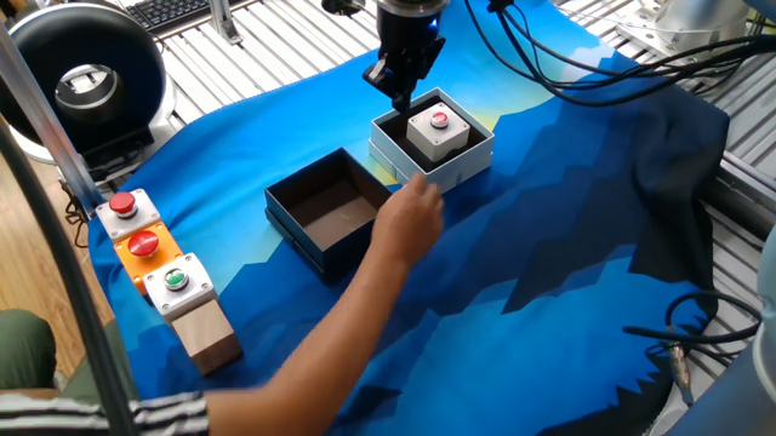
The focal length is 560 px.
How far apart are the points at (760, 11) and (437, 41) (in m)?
0.398
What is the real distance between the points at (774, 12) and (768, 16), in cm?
1.1
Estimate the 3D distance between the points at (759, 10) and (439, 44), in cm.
39.6
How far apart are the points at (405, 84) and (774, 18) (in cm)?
42.0
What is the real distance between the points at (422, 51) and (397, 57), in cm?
3.7
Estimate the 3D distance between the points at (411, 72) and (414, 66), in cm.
1.1
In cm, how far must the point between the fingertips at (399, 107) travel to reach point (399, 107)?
1.5
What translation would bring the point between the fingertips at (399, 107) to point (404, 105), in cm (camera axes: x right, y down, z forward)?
0.6, 0.1, -1.6
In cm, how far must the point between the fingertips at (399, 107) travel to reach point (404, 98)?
2.9
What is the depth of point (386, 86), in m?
0.683
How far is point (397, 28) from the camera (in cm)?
62.2
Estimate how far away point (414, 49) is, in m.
0.677
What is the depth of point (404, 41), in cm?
63.3
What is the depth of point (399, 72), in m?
0.688
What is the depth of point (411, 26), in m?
0.616
